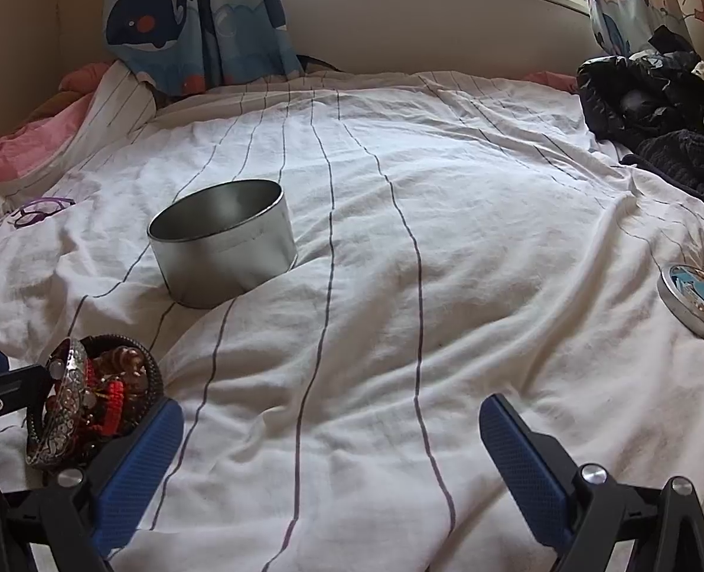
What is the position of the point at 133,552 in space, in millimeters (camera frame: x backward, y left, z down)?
(-78, 70, 87)

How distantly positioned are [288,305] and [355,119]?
1.842ft

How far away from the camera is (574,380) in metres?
0.150

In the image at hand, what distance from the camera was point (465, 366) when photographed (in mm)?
169

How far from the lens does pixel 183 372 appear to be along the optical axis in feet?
0.539

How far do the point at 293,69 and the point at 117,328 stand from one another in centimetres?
92.1

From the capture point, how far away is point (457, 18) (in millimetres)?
864

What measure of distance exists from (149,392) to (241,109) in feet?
2.419

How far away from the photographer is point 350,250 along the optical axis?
23.7 cm

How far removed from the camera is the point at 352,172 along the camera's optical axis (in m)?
0.365

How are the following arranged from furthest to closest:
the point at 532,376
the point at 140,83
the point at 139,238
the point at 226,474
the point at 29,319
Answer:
the point at 140,83 > the point at 139,238 > the point at 29,319 > the point at 532,376 > the point at 226,474

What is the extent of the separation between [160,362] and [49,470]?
83 millimetres

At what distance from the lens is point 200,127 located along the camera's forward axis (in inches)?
25.50

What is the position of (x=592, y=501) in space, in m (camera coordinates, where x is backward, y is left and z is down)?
(-0.053, -0.051, 0.043)

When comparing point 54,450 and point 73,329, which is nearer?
point 54,450

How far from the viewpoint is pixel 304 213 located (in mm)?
304

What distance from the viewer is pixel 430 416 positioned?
14.6 centimetres

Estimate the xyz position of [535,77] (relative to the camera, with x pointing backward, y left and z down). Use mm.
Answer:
(-886, -577, -649)

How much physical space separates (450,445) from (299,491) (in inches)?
2.42

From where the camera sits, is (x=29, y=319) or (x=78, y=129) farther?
(x=78, y=129)

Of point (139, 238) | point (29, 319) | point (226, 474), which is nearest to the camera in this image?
point (226, 474)

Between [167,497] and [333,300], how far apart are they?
0.128 m

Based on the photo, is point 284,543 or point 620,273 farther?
point 620,273
